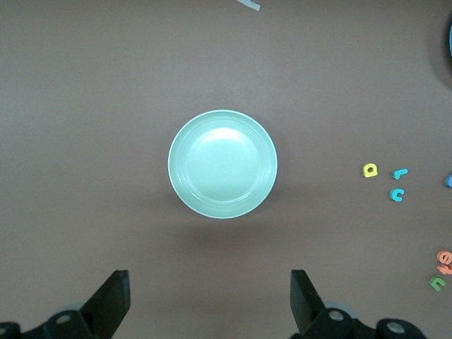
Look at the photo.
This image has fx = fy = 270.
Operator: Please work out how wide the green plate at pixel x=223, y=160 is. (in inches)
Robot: Approx. 7.8 in.
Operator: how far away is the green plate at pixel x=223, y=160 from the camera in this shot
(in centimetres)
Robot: Approx. 51.4 cm.
